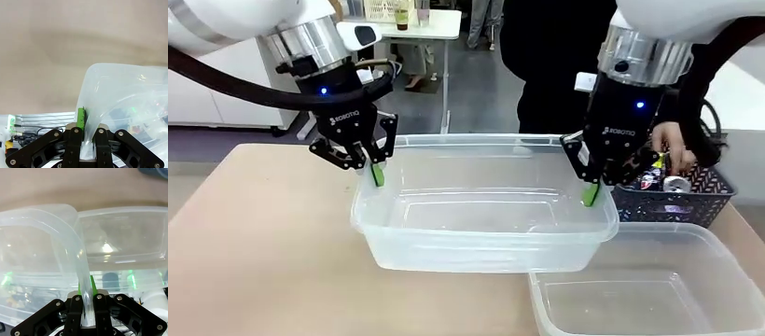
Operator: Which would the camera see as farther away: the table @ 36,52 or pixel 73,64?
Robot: Pixel 73,64
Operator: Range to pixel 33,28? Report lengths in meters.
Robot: 0.249 m
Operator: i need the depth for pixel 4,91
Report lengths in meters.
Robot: 0.309 m
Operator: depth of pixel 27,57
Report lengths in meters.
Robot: 0.281 m
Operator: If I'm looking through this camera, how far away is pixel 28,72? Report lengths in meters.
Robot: 0.304 m
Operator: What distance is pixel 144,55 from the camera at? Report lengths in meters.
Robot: 0.382 m
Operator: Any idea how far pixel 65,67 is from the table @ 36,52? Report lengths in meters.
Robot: 0.084 m
